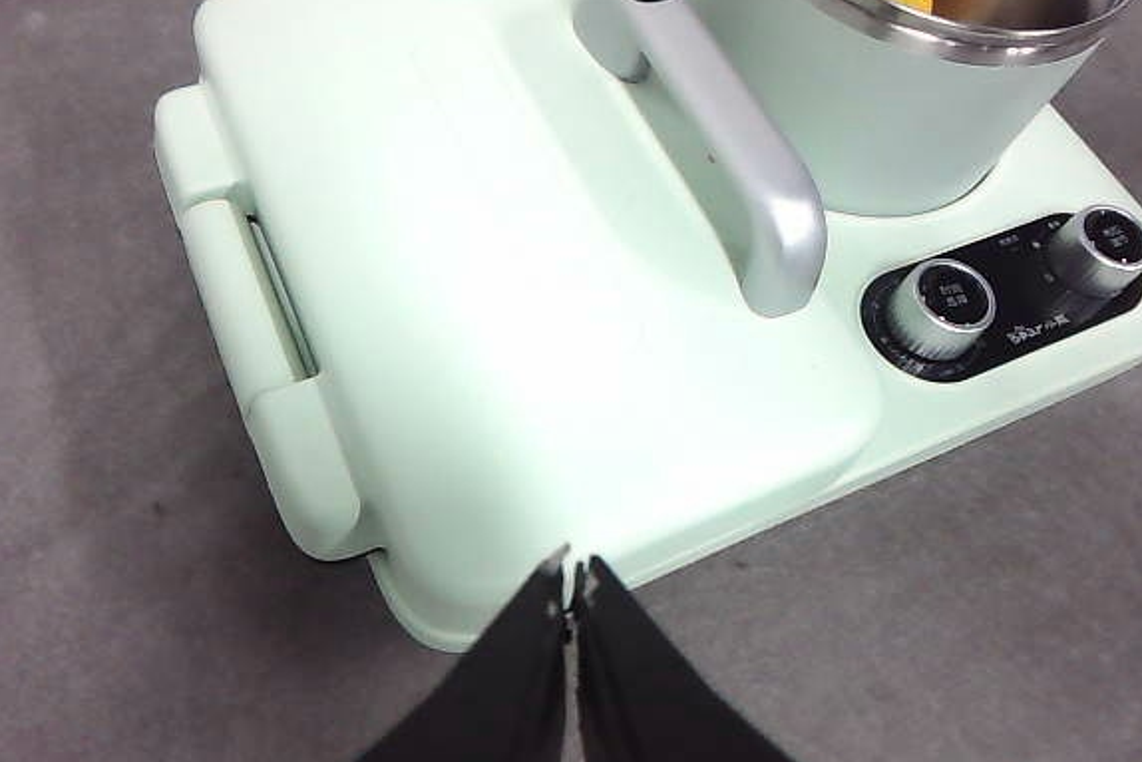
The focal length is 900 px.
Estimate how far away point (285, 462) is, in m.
0.264
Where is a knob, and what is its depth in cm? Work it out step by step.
Location: (944, 301)
Edge pixels: (905, 345), (976, 273)
Apparent size = √((976 − 905)² + (345 − 273)²) = 101 px
Physical size ≈ 3.9 cm
Depth = focal length × physical size / apparent size = 900 × 3.9 / 101 = 34.8 cm
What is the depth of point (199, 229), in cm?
30.3
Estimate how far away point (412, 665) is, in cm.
31.6
